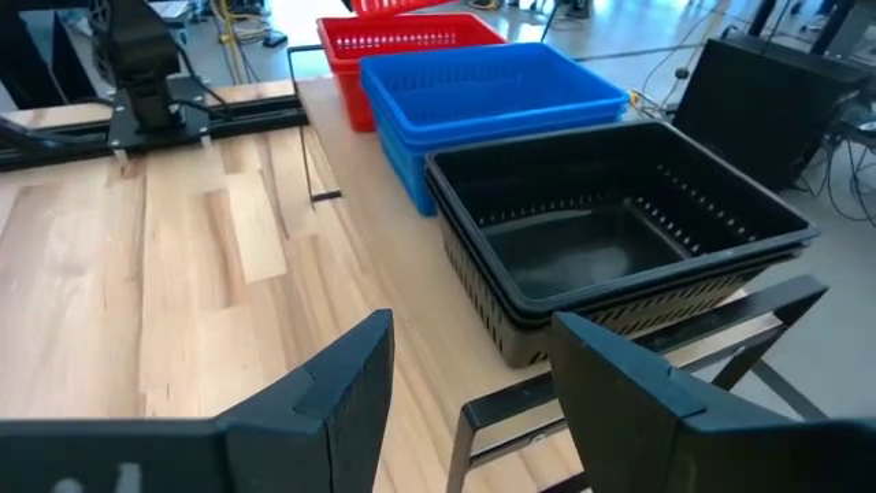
Which way, and how far, should the hand shift sideways to be centered on the black basket near (607,226) (centimeters)? Answer in JSON. Positive means left.
Answer:
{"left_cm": -9.7}
How far away from the fingertips is the top blue basket near (482,93) (centimeters)? Answer in JSON.
Answer:
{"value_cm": 29.0}
left/right distance from the fingertips to the red basket near (353,39)
(Unit: centimeters) Answer in JSON. Positive means left.
Answer:
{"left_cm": 9.0}
